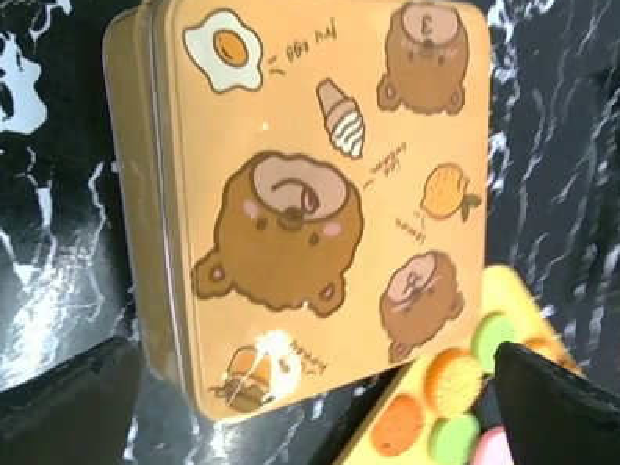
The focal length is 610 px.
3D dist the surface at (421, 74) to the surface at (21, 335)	22.0 cm
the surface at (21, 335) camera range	27.1 cm
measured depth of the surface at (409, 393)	40.0 cm
